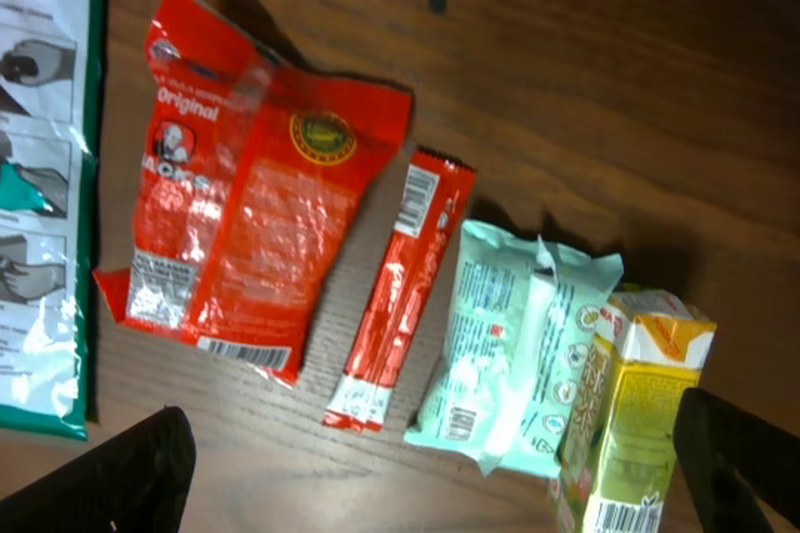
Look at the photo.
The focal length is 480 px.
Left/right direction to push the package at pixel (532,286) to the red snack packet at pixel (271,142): left.
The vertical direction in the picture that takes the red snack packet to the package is down.
